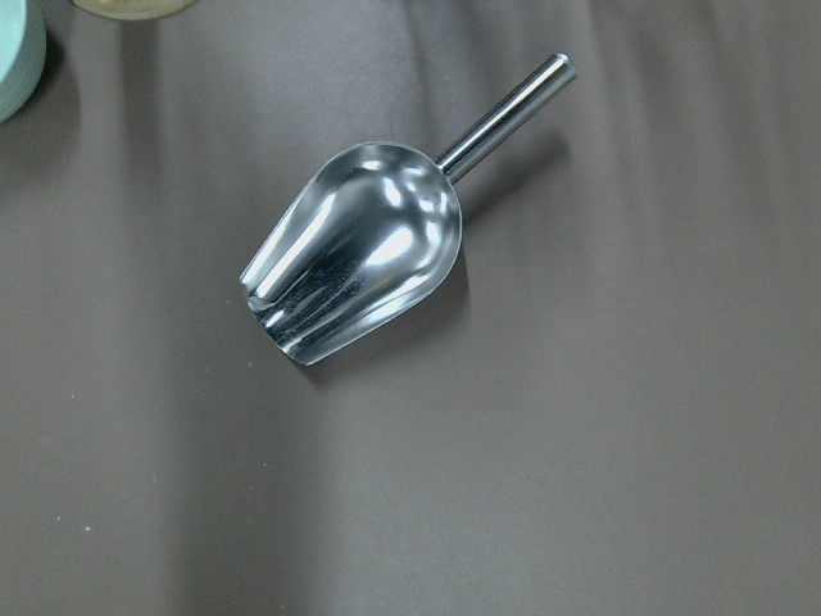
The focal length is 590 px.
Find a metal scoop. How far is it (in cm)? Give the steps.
Position in the image: (368, 238)
Opposite edges: (382, 142), (456, 253)
Size in the image = √((456 - 382)² + (253 - 142)²) = 133 px
Real size ≈ 7.6 cm
Distance = focal length · real size / size in the image = 590 · 7.6 / 133 = 33.7 cm
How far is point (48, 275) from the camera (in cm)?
37.9
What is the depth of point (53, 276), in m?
0.379
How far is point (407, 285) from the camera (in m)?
0.346
